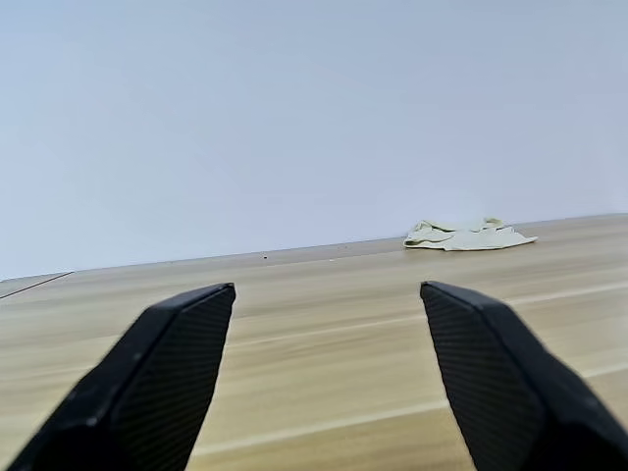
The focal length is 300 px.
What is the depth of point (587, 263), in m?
0.378
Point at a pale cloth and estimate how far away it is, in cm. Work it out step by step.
Location: (469, 234)
Edge pixels: (404, 237), (519, 232)
Apparent size = √((519 - 404)² + (237 - 232)²) = 115 px
Actual size ≈ 21.6 cm
Distance from the camera = focal length · actual size / apparent size = 300 · 21.6 / 115 = 56.3 cm
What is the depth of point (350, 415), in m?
0.157
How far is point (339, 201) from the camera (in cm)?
56.1
